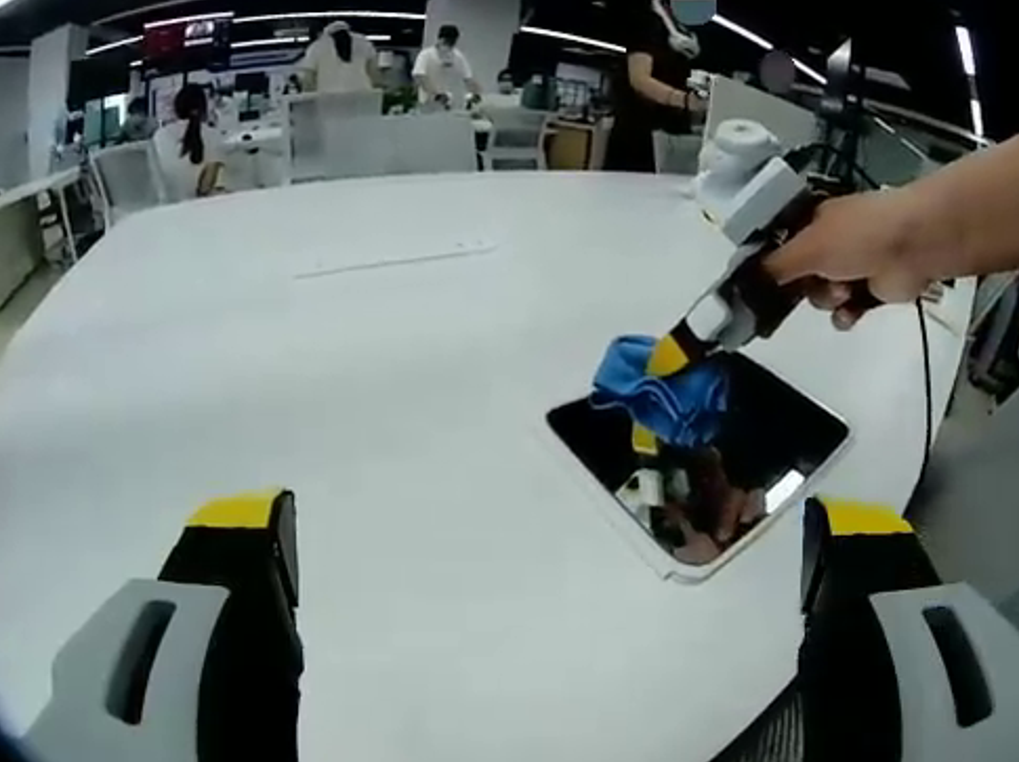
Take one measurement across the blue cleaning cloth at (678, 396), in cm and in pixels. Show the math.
Real size: about 10.4 cm
Edge pixels: (598, 366), (724, 414)
Size in pixels = sqrt((724 - 598)^2 + (414 - 366)^2) = 135 px
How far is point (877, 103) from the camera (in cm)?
423.3
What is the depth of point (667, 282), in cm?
60.2
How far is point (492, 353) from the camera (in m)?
0.407
